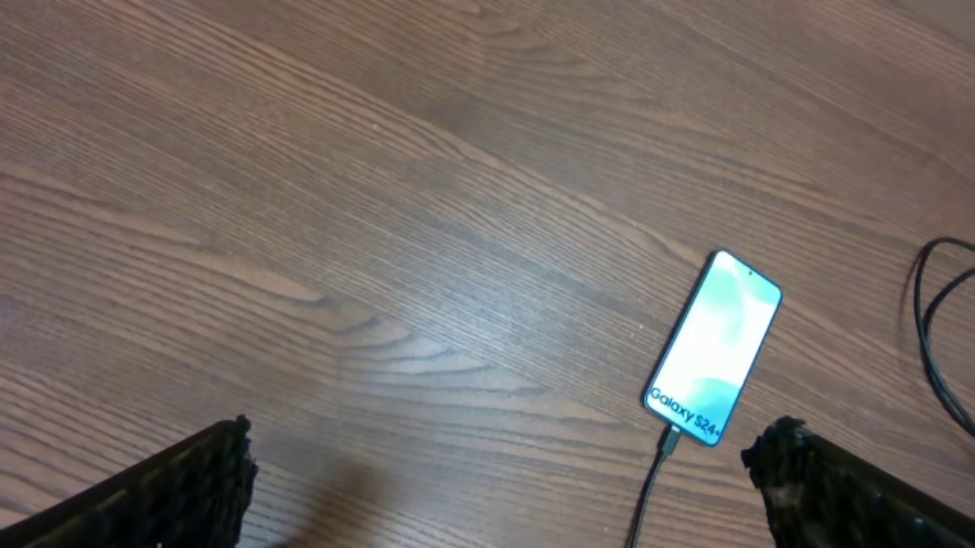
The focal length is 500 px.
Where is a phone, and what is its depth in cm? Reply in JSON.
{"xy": [709, 356], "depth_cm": 41.7}
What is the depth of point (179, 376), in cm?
34.1
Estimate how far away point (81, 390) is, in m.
0.33
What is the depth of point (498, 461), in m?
0.38
